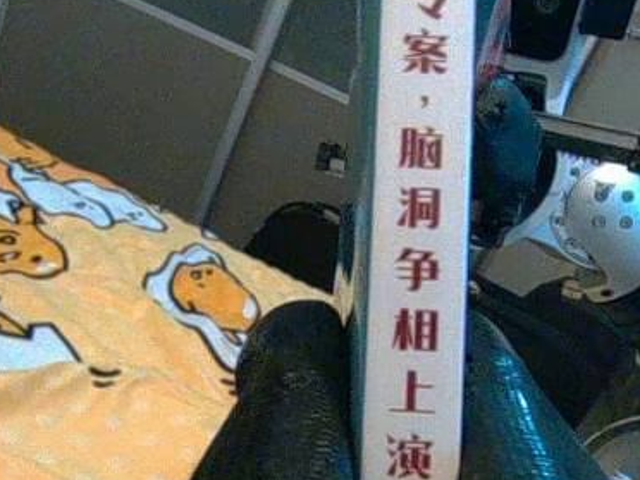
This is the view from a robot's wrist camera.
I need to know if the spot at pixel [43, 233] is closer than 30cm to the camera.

no

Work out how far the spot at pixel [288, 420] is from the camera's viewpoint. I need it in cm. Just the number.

6.4

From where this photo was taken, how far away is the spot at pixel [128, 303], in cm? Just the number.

68.7

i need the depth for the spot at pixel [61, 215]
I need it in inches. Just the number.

31.8

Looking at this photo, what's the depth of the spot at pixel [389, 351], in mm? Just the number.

64

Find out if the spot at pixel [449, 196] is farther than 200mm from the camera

no

